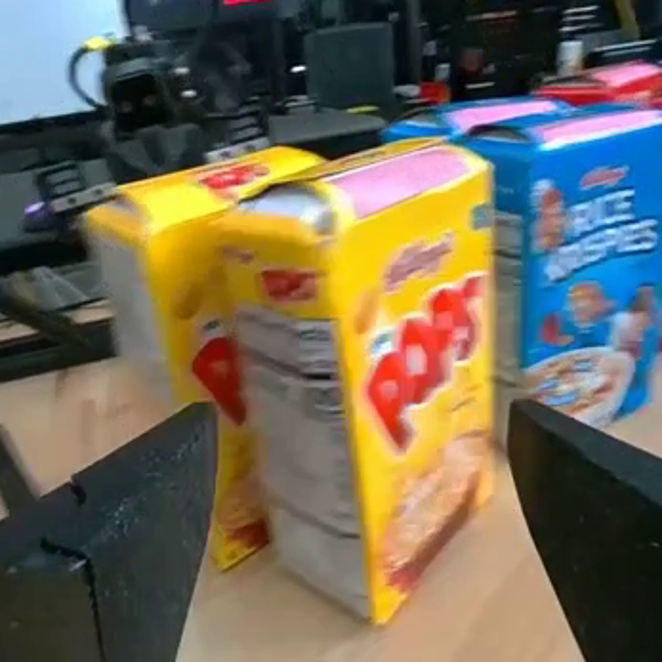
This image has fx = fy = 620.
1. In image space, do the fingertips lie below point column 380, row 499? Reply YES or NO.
NO
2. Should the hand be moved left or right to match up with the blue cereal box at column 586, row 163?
right
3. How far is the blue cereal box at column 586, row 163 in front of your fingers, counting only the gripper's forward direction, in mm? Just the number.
135
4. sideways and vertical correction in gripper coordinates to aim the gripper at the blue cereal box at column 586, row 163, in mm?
right by 88, up by 29
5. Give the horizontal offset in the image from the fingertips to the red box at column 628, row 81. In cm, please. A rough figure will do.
right by 16
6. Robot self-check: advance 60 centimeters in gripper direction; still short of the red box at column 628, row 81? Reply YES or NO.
NO
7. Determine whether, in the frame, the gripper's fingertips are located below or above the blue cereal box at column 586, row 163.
below
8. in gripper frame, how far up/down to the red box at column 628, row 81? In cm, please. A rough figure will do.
up by 6
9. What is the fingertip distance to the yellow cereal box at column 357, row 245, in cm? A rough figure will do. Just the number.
6
